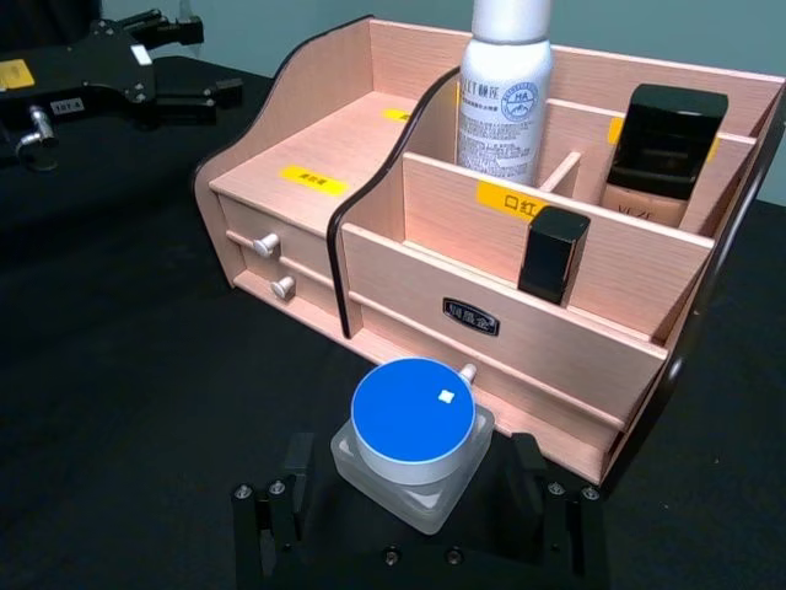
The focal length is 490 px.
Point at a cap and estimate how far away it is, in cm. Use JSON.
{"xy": [500, 21], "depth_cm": 20.9}
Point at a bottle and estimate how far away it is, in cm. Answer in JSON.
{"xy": [506, 64], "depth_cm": 21.7}
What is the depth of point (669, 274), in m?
0.22
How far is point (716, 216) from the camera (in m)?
0.24
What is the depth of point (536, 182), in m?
0.29
